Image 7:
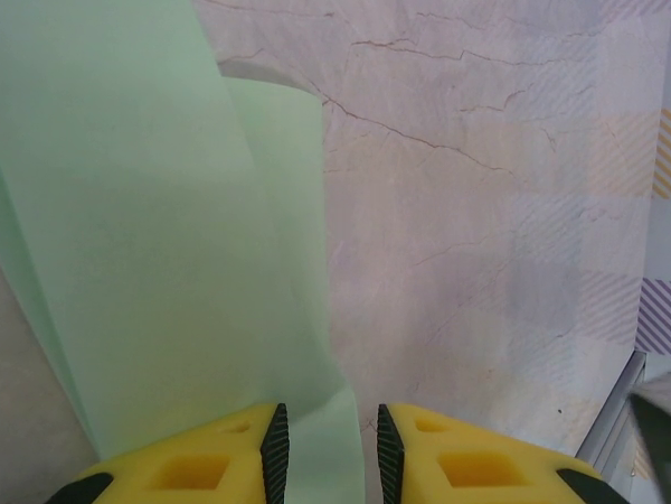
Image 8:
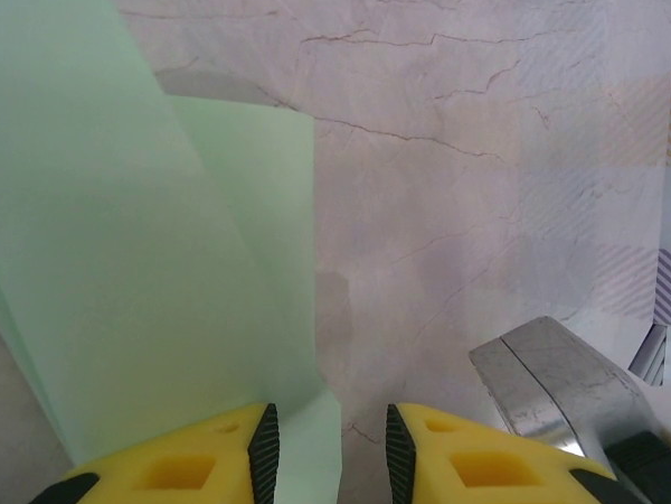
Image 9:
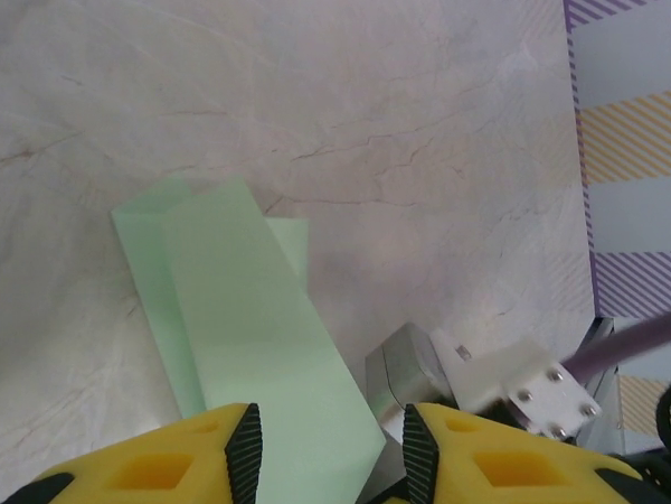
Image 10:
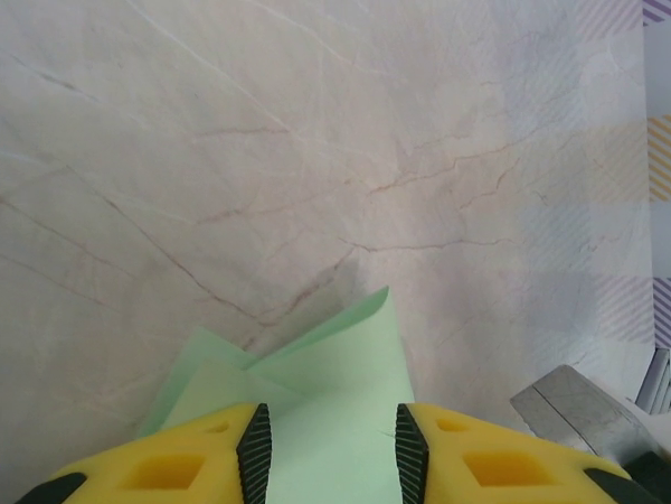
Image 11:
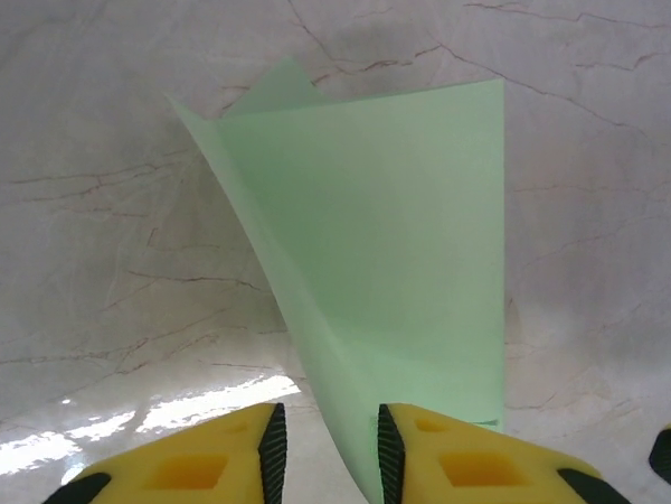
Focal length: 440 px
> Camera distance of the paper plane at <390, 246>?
~13.7 centimetres
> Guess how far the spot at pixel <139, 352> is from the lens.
~11.3 centimetres
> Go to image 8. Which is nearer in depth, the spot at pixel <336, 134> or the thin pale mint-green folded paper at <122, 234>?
the thin pale mint-green folded paper at <122, 234>
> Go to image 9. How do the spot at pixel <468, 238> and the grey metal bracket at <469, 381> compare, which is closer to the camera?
the grey metal bracket at <469, 381>
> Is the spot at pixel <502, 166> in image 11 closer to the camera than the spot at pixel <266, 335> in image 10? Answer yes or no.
no
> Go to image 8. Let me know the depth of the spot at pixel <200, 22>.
~7.9 centimetres
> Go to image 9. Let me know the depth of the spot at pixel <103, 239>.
~12.0 centimetres
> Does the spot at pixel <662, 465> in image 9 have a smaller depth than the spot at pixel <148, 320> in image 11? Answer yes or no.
no
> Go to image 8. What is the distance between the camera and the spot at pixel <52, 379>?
~6.8 centimetres
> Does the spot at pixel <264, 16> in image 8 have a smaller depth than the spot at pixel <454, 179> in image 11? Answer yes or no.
yes
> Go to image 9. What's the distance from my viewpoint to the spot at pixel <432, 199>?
~24.6 centimetres
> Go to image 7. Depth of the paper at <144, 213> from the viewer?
~7.1 centimetres
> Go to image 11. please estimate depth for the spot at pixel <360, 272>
~13.5 centimetres
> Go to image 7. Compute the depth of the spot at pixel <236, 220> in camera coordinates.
~8.3 centimetres
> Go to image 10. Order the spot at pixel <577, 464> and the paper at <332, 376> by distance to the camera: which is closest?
the spot at pixel <577, 464>
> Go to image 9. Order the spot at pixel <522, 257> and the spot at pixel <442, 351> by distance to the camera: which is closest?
the spot at pixel <442, 351>
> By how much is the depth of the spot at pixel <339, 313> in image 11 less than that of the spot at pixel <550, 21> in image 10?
8.9 centimetres
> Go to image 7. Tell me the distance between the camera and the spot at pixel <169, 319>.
~7.6 centimetres
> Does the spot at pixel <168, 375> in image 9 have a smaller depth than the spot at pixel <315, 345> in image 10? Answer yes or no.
no
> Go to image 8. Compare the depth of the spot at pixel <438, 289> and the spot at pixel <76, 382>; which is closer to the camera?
the spot at pixel <76, 382>
